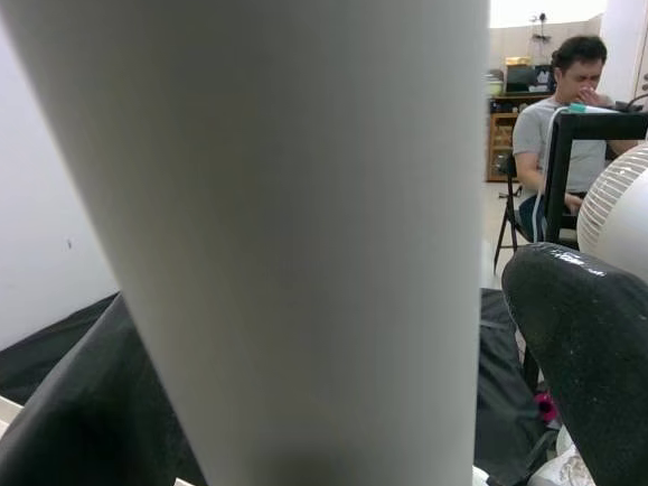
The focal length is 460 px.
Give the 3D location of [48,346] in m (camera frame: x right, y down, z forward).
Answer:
(-0.346, 0.130, 0.572)

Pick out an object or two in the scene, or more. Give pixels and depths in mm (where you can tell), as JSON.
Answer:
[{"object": "leg", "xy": [296, 232], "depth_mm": 49}, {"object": "white fan grille", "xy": [642, 220]}, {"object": "person", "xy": [563, 97]}]

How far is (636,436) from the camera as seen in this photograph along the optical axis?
60 millimetres

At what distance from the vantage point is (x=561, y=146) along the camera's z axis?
2.216 feet

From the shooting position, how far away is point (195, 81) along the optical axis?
0.139 feet

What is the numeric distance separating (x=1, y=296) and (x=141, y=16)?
660 mm

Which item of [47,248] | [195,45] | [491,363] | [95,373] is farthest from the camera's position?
[47,248]

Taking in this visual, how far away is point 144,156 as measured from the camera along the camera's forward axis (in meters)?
0.047

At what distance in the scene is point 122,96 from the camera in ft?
0.146

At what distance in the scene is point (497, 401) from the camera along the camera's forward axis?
1.467 ft

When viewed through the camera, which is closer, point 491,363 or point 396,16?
point 396,16

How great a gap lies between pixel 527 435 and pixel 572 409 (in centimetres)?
39.6

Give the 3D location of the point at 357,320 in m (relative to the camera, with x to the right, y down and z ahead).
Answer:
(0.004, 0.009, 0.054)

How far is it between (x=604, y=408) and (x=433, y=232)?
41mm

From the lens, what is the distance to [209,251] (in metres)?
0.051

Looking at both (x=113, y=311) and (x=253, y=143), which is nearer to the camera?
(x=253, y=143)

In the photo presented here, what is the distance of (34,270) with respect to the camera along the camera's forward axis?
0.608 metres

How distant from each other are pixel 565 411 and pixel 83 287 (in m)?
0.739
